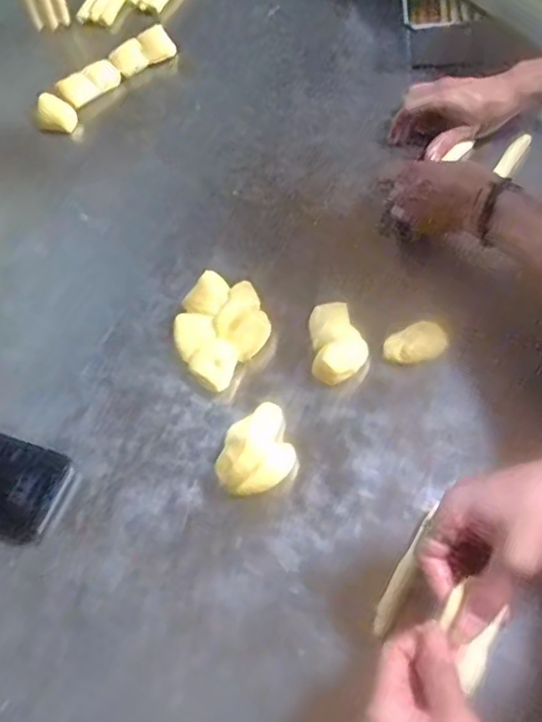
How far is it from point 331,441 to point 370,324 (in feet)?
0.410

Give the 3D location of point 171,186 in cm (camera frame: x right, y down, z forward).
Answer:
(-11.8, -21.2, 78.5)

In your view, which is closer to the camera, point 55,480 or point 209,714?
point 209,714

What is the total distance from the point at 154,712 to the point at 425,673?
9.17 inches

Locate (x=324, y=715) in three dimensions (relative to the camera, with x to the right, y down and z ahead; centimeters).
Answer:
(4.0, 26.2, 48.1)

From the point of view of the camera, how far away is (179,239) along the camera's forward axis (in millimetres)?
729

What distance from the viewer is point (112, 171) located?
849 mm

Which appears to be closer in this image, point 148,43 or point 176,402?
point 176,402

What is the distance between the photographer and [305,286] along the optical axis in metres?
0.664

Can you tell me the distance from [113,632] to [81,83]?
669mm

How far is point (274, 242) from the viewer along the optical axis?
2.277 ft

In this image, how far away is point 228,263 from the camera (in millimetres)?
692

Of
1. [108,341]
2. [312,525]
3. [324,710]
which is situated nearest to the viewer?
[324,710]

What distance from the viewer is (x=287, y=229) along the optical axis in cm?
70.0

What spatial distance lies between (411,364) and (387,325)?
54mm

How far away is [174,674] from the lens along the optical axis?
517 millimetres

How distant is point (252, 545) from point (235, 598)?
0.043 metres

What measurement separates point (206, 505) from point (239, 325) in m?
0.175

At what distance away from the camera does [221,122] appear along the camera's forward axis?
80.1cm

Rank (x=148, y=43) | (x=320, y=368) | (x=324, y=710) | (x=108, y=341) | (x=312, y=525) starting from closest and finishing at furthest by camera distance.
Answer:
(x=324, y=710) < (x=312, y=525) < (x=320, y=368) < (x=108, y=341) < (x=148, y=43)

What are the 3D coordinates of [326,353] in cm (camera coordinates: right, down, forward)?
(5.3, -0.7, 59.4)

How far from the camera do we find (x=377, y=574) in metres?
0.523

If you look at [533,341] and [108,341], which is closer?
[533,341]
